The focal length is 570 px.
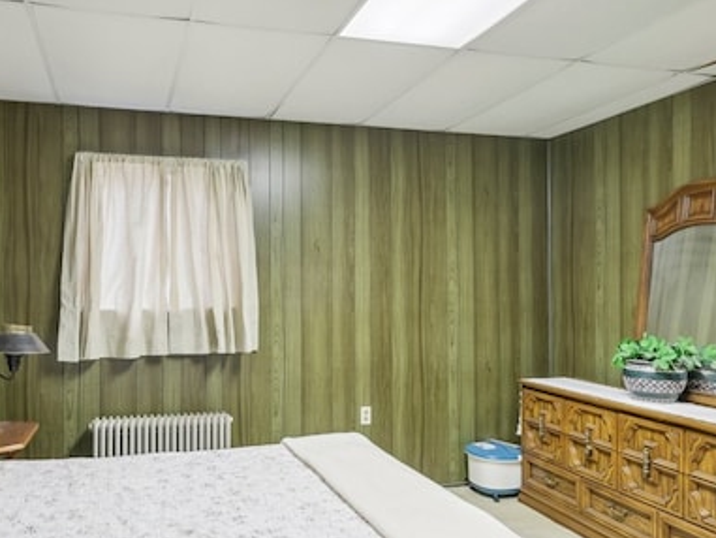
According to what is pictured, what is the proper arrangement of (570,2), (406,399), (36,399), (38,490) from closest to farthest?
(38,490)
(570,2)
(36,399)
(406,399)

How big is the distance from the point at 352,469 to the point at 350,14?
74.1 inches

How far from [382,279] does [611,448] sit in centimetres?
170

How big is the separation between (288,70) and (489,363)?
2.57m

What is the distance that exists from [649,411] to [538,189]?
6.42ft

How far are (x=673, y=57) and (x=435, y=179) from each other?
5.28 feet

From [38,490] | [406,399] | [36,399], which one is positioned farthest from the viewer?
[406,399]

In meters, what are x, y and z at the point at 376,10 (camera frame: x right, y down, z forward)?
(0.06, -1.06, 2.45)

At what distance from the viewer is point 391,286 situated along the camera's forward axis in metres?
4.13

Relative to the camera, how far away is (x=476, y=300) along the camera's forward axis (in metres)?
4.35

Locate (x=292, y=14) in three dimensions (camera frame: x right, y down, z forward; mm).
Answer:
(-280, -1042, 2385)

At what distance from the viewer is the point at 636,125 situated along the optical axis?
3866mm

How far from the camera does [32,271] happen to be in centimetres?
327

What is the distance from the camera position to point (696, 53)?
3.00 metres

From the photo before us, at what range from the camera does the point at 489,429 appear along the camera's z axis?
4.35 m

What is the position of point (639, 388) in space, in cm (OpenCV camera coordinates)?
(151, 66, 335)

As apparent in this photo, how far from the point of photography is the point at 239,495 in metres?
2.11

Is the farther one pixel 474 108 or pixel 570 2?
pixel 474 108

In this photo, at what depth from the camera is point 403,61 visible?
2.94 meters

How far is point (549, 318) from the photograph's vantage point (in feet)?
14.9

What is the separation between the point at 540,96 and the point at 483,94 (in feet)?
1.13

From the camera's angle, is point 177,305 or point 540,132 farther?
point 540,132
